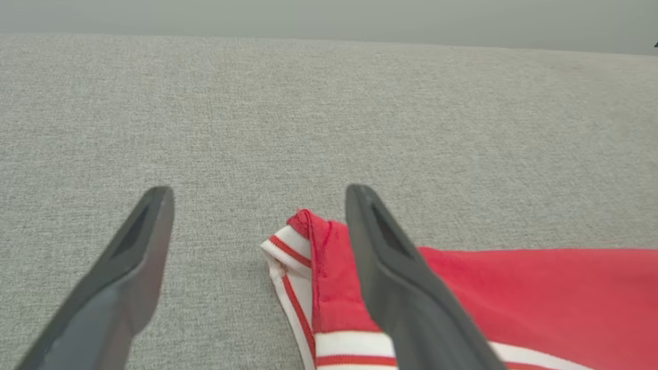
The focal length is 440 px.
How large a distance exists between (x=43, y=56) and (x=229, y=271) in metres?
0.249

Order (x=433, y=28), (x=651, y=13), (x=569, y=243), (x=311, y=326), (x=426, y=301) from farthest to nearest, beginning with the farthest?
(x=651, y=13)
(x=433, y=28)
(x=569, y=243)
(x=311, y=326)
(x=426, y=301)

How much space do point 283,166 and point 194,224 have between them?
0.226 feet

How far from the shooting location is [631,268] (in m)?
0.260

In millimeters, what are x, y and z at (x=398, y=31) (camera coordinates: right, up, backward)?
(105, 238, -697)

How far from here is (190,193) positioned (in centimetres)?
23.3

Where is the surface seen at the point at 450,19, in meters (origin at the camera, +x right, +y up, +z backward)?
(0.184, 0.257, -0.707)

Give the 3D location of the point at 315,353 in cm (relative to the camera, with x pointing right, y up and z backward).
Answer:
(-0.6, -7.3, -19.2)

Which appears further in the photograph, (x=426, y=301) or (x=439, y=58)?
(x=439, y=58)

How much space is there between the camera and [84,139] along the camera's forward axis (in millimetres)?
243

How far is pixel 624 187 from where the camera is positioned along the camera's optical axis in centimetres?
32.8

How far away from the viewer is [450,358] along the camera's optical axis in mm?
70

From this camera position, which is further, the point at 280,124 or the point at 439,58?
the point at 439,58

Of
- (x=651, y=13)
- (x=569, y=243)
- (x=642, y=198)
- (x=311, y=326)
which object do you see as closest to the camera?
(x=311, y=326)

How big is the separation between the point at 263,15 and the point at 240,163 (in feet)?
1.421

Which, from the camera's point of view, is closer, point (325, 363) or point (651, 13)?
point (325, 363)

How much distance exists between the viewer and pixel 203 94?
30.0cm

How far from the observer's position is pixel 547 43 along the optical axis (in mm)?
794

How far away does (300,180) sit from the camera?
10.22 inches

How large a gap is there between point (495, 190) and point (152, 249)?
0.822 feet

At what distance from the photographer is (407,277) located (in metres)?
0.082

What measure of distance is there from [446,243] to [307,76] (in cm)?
17.3
